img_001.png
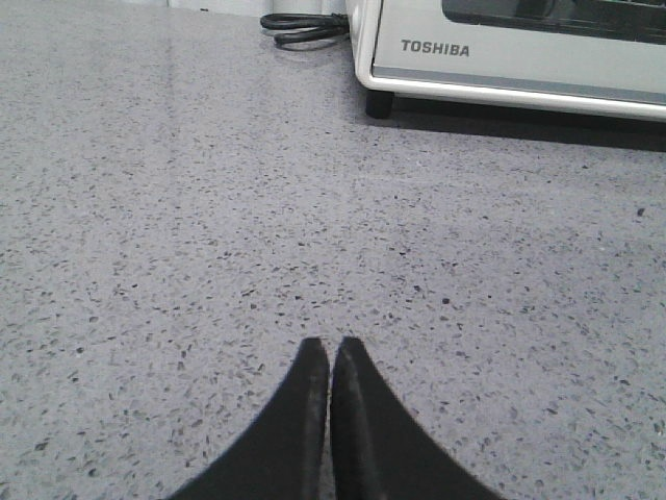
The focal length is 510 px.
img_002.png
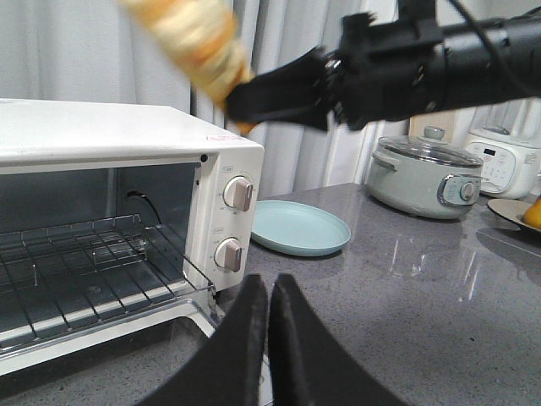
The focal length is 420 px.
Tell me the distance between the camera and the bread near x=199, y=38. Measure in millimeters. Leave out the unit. 267
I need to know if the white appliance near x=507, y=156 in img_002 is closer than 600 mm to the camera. No
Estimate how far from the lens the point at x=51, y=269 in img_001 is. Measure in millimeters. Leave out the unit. 201
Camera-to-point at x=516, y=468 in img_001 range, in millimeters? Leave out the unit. 145
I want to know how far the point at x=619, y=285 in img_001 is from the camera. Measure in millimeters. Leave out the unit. 208
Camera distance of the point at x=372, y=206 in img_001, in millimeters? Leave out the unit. 249
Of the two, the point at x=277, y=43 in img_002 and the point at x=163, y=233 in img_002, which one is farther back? point at x=277, y=43 in img_002
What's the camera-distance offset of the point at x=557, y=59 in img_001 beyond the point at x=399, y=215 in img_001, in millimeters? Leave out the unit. 53
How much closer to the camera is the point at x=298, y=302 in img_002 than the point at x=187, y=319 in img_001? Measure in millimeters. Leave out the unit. 89
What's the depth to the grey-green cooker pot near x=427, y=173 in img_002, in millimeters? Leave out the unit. 847
